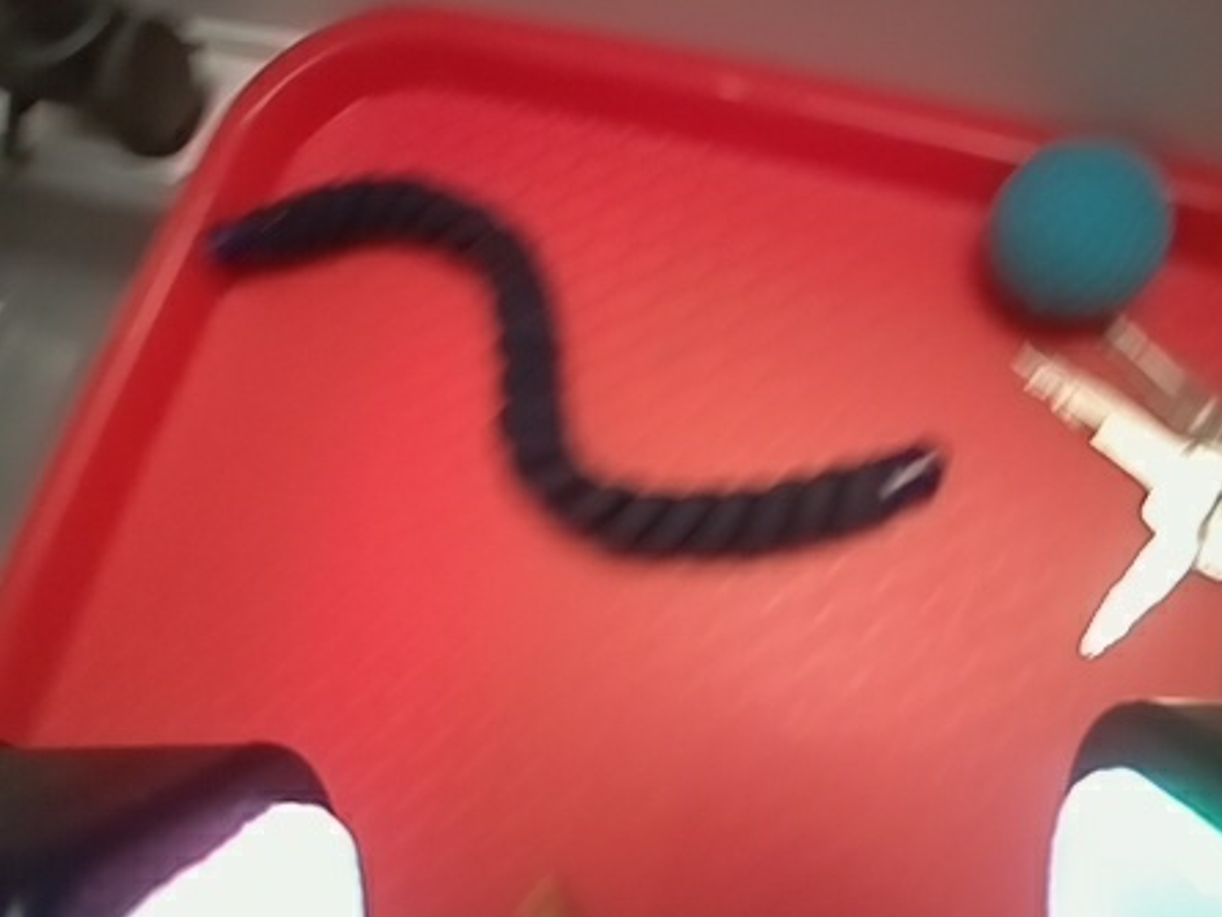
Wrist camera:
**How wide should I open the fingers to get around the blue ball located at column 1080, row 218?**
About 4.0 centimeters across.

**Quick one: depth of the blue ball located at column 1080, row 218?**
I'd say 19.8 centimeters.

